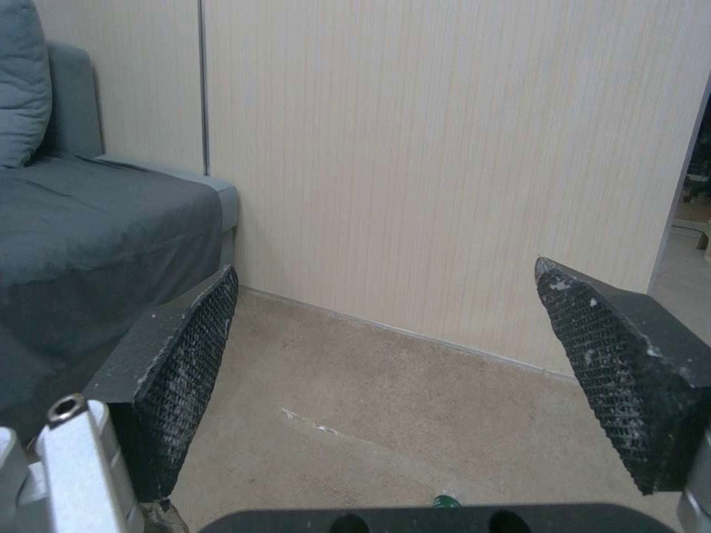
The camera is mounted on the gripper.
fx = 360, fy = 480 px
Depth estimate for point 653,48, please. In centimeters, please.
76.8 centimeters.

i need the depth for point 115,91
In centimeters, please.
118.6 centimeters.

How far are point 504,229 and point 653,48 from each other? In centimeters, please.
41.8 centimeters.

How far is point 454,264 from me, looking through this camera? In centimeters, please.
101.5 centimeters.

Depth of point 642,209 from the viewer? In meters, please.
0.850 meters.

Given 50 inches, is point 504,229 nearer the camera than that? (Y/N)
Y.

